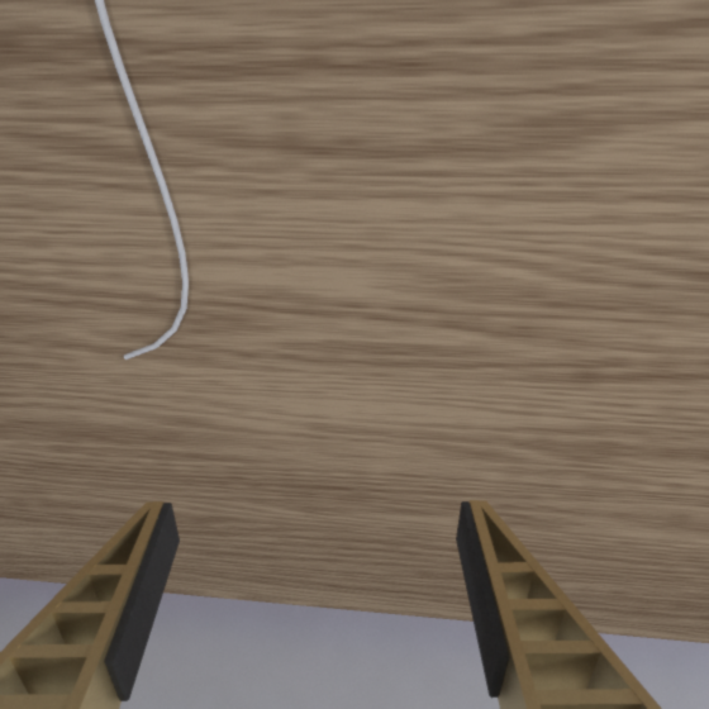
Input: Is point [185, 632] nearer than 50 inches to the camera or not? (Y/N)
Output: Y.
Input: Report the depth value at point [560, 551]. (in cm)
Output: 43.7
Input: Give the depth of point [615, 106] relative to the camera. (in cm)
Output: 23.1
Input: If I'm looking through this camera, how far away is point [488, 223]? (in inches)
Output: 10.6
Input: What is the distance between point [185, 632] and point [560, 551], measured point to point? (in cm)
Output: 37.6
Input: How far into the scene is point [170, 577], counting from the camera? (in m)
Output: 0.532
